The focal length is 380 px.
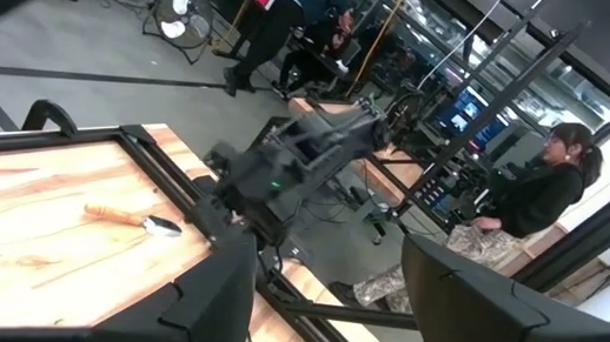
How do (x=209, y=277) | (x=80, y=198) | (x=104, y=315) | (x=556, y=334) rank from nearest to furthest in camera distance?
(x=556, y=334)
(x=209, y=277)
(x=104, y=315)
(x=80, y=198)

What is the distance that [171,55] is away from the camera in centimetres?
414.4

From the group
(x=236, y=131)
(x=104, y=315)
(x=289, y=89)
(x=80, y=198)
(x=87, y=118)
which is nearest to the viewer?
(x=104, y=315)

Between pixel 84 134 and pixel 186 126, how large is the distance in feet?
8.100

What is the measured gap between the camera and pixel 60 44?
2.896 metres

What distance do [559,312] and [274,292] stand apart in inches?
29.17

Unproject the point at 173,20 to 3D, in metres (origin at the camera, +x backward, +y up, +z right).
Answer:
(-4.203, 1.648, -1.441)

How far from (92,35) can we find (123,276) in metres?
3.441

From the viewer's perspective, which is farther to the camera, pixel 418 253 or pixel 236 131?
pixel 236 131

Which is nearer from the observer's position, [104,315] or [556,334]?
[556,334]

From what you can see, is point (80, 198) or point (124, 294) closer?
point (124, 294)

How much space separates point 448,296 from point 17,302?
1.883 feet

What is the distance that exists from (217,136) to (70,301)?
9.645 feet

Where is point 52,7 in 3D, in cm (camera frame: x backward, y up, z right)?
(-325.6, 140.3, -216.8)

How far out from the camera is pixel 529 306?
6.4cm

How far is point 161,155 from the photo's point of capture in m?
0.884

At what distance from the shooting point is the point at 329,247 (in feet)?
9.768

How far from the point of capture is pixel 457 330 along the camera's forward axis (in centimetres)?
7.6

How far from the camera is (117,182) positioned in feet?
2.457

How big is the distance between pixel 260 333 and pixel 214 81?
4011 millimetres

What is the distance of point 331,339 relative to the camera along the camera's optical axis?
77.0cm

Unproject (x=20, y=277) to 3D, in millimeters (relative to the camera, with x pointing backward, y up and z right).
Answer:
(-492, -144, -382)

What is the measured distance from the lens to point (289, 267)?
0.874 meters
